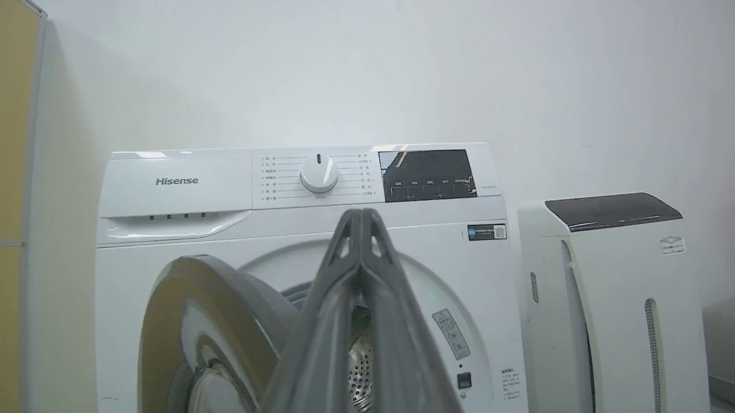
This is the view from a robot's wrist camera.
the spot at pixel (485, 208) z distance from camera: 48.9 centimetres.
est. distance the spot at pixel (490, 98) to the wall @ (64, 107): 133.9 centimetres.
depth of the wall @ (64, 107): 85.2 centimetres.
depth at the washing machine @ (175, 220): 40.6 centimetres.
the spot at pixel (408, 227) or the spot at pixel (490, 98) farther away: The spot at pixel (490, 98).
true distance the washing machine @ (175, 220) to the spot at pixel (485, 208): 45.8 centimetres.
